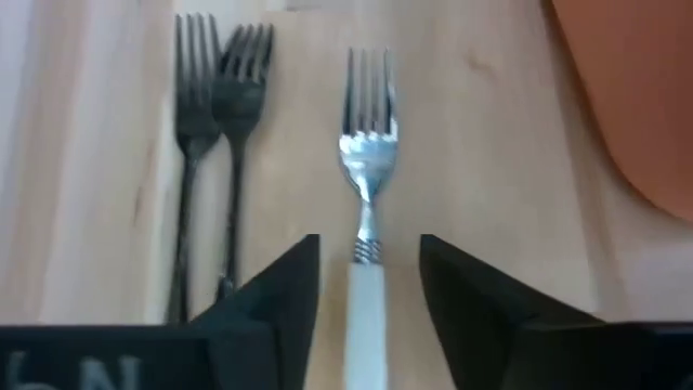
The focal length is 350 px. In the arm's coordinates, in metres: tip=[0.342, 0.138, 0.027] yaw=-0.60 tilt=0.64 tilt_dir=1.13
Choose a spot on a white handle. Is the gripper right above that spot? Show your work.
White handle: at (366, 320)
Spot straight below the gripper: (379, 261)
Error right in the picture ≈ -0.005 m
Error up in the picture ≈ -0.021 m
Picture right, in the arm's axes = (cos(yaw), sin(yaw)) = (cos(-0.60), sin(-0.60)) = (0.825, -0.565)
Picture up, in the arm's axes = (-sin(yaw), cos(yaw)) = (0.565, 0.825)
Move = error right × picture right + error up × picture up = -0.005 × (0.825, -0.565) + (-0.021) × (0.565, 0.825) = (-0.016, -0.015) m
Goal = tip + move = (0.342, 0.138) + (-0.016, -0.015) = (0.326, 0.123) m
Distance to move = √((-0.016)² + (-0.015)²) = 0.022 m
Lined up (within 0.02 m)? 0.022 ≥ 0.02, so no
